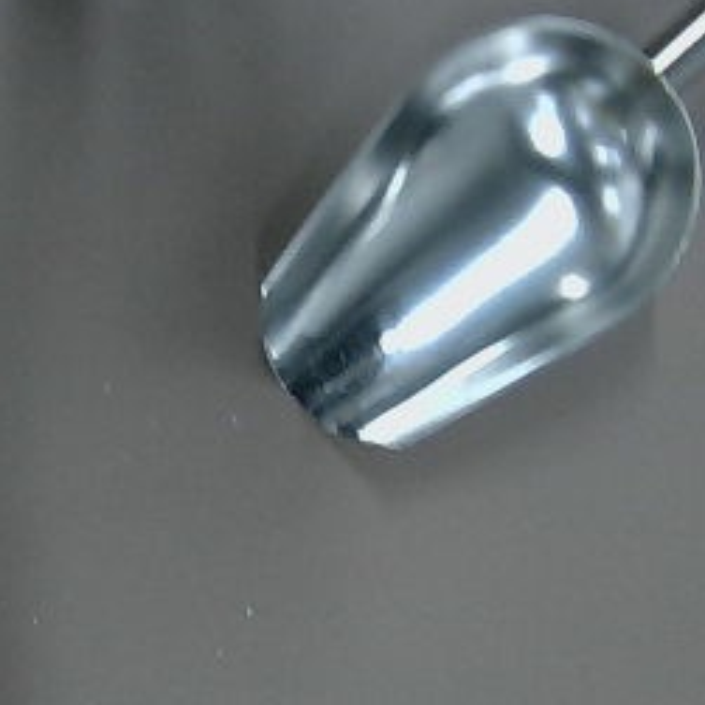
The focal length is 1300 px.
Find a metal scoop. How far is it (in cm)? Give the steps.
Position in the image: (515, 209)
Endpoints: (487, 36), (689, 227)
Apparent span = sqrt((689 - 487)**2 + (227 - 36)**2) = 278 px
Actual span ~ 8.8 cm
Distance = focal length * actual span / apparent span = 1300 * 8.8 / 278 = 41.2 cm
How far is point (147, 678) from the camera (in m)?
0.426
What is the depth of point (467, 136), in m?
0.414
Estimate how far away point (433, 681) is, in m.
0.428
